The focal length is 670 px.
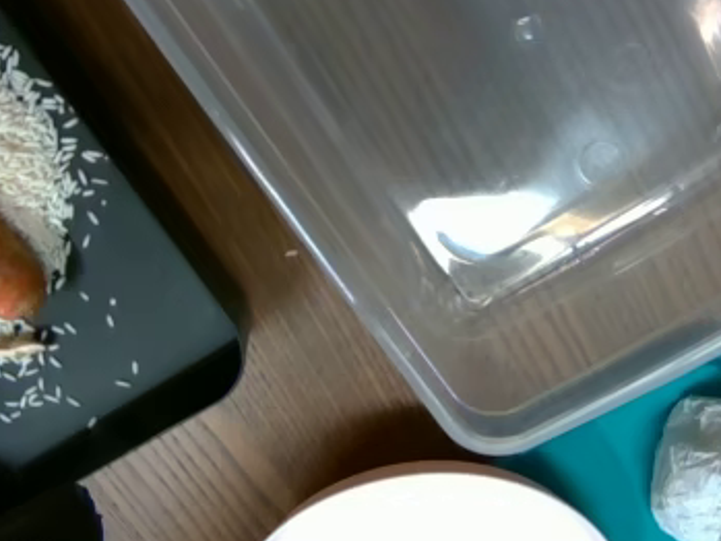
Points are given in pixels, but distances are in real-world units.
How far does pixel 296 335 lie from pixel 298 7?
0.14 metres

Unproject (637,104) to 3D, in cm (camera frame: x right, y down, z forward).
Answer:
(11.3, -6.8, 26.4)

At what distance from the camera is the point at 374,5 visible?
262mm

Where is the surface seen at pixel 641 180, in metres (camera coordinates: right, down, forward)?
(0.118, -0.038, 0.273)

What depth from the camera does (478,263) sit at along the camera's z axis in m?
0.29

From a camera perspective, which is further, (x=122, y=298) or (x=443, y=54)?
(x=122, y=298)

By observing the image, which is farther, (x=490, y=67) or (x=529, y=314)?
(x=529, y=314)

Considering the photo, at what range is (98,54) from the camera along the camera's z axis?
0.28m

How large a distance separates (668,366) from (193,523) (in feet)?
0.82

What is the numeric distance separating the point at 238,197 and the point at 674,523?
0.24 meters

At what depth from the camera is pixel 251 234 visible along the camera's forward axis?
295mm

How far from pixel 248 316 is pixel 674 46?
0.693 ft

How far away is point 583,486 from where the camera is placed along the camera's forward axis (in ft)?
1.03

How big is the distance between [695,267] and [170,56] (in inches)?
8.94

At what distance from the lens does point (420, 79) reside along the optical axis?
26.9 centimetres

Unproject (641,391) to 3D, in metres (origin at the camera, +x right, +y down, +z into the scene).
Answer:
(0.083, 0.036, 0.191)

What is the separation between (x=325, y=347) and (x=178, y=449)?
0.294ft

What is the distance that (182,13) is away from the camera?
270 millimetres

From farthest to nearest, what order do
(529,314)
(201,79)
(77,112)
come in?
(529,314) → (77,112) → (201,79)

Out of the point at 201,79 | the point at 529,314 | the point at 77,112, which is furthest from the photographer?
the point at 529,314

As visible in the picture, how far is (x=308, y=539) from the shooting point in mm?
312

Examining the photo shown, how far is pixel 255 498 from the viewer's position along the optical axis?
333 mm

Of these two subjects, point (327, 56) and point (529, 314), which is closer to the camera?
point (327, 56)
